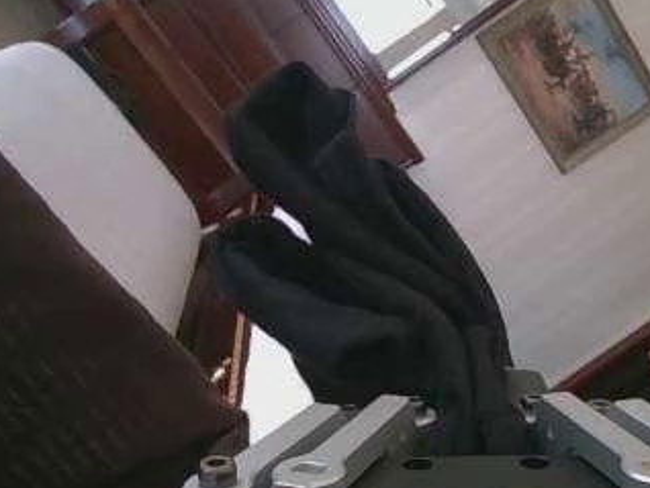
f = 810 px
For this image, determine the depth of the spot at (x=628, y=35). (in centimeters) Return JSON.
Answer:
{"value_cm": 359.9}
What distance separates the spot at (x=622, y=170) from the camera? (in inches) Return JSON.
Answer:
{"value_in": 150.6}
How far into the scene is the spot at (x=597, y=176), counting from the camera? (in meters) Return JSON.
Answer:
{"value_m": 3.829}
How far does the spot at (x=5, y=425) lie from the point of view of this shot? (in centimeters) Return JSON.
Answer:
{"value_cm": 55.4}
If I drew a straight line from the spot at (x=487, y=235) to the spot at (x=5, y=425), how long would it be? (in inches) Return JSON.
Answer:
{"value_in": 137.6}
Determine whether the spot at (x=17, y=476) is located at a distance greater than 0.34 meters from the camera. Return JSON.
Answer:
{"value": true}
